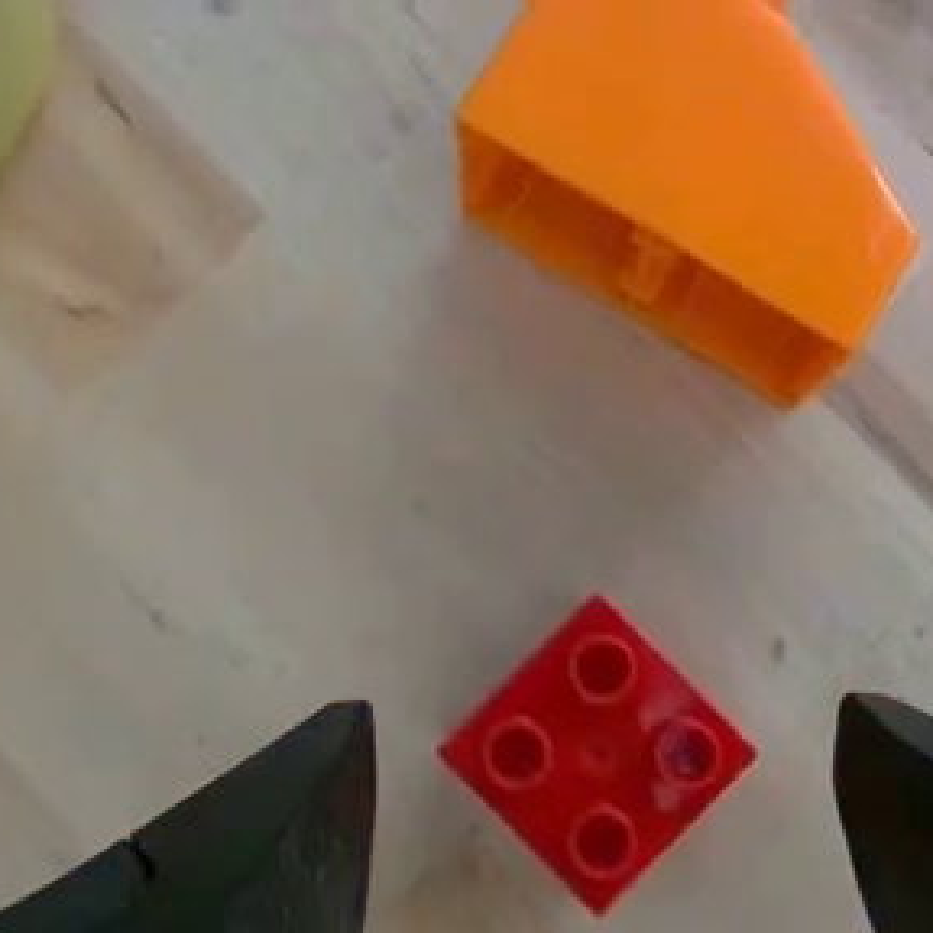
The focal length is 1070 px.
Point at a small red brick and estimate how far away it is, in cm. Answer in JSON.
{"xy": [600, 753], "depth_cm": 14.4}
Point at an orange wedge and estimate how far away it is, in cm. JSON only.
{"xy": [694, 179], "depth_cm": 14.2}
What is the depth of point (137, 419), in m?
0.168
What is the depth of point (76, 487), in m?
0.166
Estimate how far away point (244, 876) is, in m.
0.069
